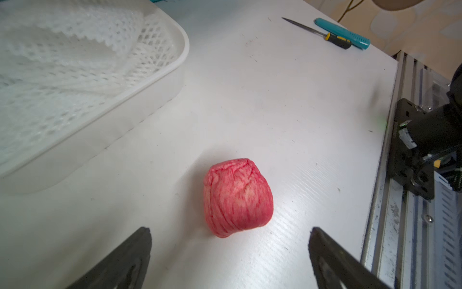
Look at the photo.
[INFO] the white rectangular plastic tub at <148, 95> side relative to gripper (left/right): Left.
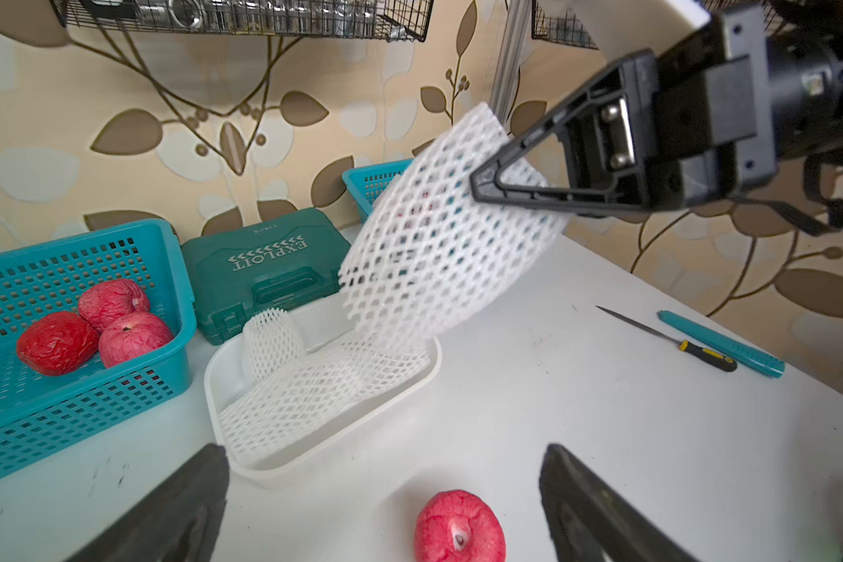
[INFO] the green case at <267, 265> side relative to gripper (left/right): Left.
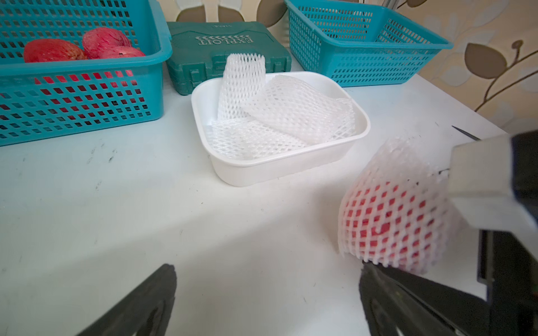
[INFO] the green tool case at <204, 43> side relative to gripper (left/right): Left.
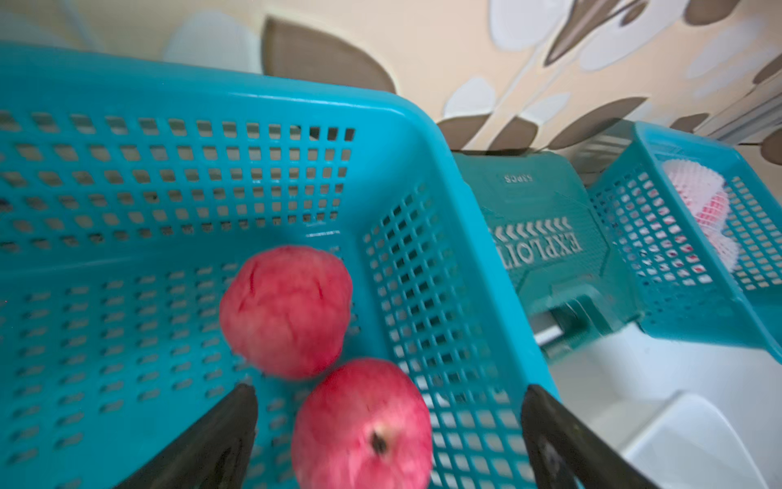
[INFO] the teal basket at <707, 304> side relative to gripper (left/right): Right.
